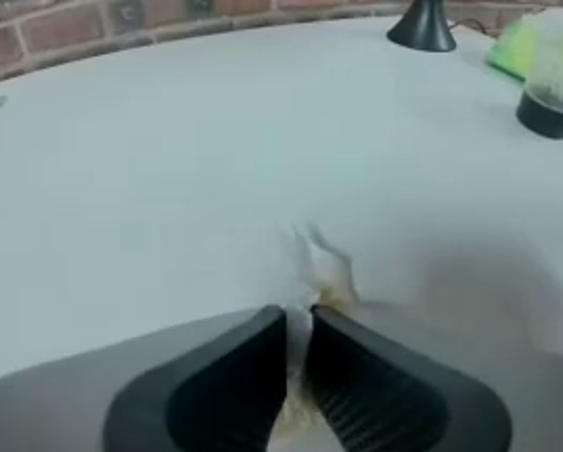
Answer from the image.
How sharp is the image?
Blurry and low resolution
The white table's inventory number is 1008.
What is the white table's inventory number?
The white table's inventory number is 1008.
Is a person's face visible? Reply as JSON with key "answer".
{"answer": "no"}
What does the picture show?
A dark two-fingered gripper holds a crumpled, whitish and tan item over a white surface, with a few objects and a brick wall at the far edge.
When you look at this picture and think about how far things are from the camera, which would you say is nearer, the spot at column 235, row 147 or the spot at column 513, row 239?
spot at column 513, row 239
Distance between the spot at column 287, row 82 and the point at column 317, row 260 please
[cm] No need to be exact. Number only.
19
